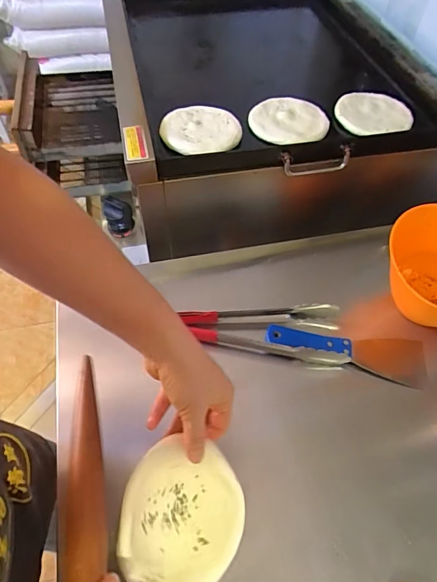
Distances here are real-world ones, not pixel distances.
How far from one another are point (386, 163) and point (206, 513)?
23.06 inches

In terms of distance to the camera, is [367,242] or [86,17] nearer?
[367,242]

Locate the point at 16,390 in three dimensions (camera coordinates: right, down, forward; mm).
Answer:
(-635, 312, 1291)

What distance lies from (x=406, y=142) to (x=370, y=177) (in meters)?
0.08

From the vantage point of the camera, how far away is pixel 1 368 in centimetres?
132.8

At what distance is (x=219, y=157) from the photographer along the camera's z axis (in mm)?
606

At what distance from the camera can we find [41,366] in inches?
52.20

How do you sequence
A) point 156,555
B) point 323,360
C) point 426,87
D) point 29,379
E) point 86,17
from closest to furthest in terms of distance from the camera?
point 156,555, point 323,360, point 426,87, point 29,379, point 86,17

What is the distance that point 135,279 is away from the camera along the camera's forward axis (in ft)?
1.14

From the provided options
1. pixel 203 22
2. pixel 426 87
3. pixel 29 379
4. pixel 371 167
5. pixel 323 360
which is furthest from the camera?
pixel 29 379

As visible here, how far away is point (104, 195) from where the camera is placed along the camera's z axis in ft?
2.72

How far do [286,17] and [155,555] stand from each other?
114.3cm

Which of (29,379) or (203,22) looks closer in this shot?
(203,22)

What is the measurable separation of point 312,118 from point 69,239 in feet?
1.72

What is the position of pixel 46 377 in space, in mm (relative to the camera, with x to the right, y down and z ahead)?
(-545, 275, 1302)

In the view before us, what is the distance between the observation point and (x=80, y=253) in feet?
1.08

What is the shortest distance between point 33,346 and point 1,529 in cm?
109.0

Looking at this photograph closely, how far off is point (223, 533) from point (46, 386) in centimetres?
104.6

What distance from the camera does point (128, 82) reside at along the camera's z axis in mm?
914

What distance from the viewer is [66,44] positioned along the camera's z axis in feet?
5.35

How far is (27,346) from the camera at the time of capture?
137.5cm

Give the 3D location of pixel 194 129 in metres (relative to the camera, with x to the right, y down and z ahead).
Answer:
(-0.039, -0.259, 0.661)

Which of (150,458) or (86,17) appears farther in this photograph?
(86,17)
